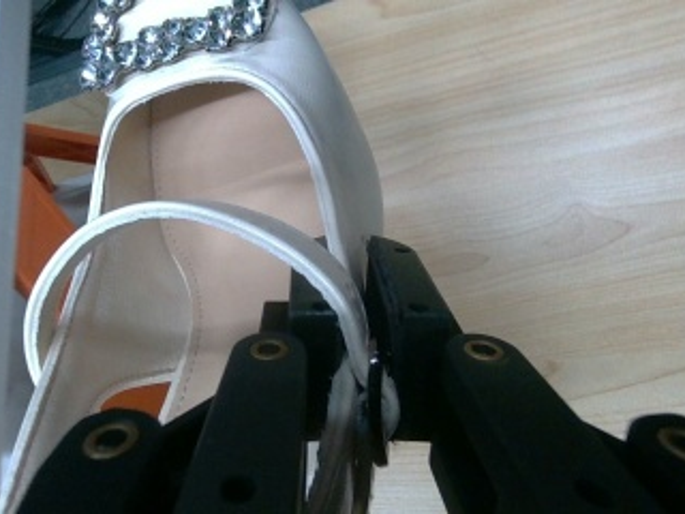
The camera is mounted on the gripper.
camera range to the spot at <510, 24>: 278 millimeters
depth at the spot at <527, 22>: 276 millimeters
the spot at <452, 238> distance from lens: 264 millimeters
camera depth of the spot at <572, 215>: 249 millimeters
the spot at <568, 37> → the spot at <572, 215> length: 102 millimeters
camera-to-spot at <594, 322> distance: 238 millimeters
direct distance the spot at <594, 322>–the spot at <527, 22>: 172 millimeters
